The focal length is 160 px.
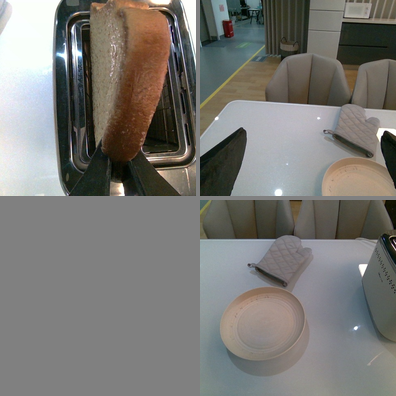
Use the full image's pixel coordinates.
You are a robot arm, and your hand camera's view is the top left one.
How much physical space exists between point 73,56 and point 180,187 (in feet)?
0.553

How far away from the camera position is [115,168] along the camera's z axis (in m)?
0.077

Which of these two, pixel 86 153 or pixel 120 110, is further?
pixel 86 153

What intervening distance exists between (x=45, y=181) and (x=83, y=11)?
317mm

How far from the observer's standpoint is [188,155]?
0.511 feet

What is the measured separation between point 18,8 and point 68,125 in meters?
0.379

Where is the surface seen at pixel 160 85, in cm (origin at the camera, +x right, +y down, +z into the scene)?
(2.5, -0.5, 6.3)

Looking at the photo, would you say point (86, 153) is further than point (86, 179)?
Yes

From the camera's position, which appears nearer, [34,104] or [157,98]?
[157,98]

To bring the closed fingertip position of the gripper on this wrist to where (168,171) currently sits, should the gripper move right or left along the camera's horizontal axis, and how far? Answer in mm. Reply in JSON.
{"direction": "right", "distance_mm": 57}

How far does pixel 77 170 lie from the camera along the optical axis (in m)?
0.153

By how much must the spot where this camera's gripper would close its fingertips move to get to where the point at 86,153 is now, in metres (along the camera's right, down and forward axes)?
(-0.021, 0.030, 0.057)

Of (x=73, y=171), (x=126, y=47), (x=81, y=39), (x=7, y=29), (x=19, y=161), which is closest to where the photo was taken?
(x=126, y=47)

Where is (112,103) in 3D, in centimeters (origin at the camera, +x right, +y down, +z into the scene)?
(0.6, 0.2, 6.8)

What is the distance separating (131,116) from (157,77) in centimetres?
1.9

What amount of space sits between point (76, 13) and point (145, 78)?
15.7 centimetres

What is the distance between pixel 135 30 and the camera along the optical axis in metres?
0.061

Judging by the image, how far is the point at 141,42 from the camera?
0.060 meters

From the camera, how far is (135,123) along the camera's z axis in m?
0.067

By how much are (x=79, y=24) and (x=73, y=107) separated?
94 mm

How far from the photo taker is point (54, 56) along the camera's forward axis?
0.178m

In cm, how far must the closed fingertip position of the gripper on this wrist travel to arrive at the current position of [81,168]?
7.4

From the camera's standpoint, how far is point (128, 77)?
6.2 centimetres

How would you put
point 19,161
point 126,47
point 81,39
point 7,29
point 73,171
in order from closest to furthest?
point 126,47
point 73,171
point 81,39
point 19,161
point 7,29

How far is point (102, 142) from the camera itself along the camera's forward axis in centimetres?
7.6

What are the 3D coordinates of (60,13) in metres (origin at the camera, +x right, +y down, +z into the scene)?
(-0.042, -0.096, 0.185)

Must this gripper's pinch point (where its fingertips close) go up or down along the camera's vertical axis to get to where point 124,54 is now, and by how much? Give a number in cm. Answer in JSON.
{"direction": "up", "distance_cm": 4.0}
